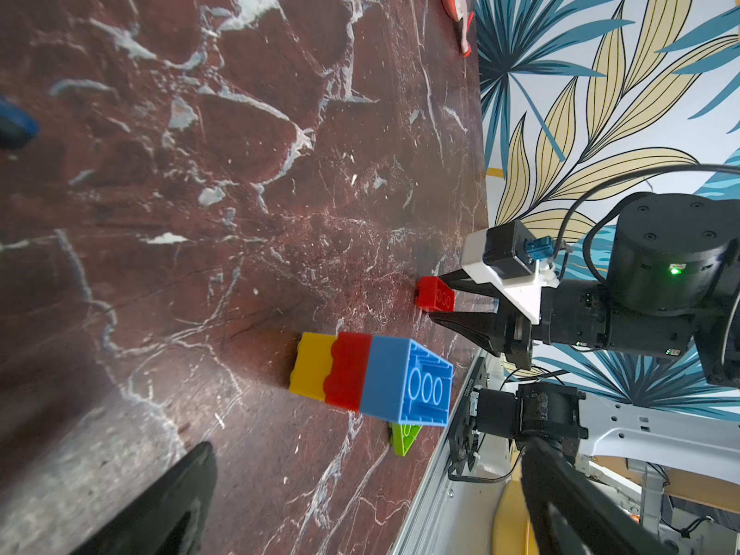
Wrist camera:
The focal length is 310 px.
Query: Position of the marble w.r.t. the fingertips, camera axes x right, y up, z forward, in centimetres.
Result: [-6.6, 8.5, 5.6]
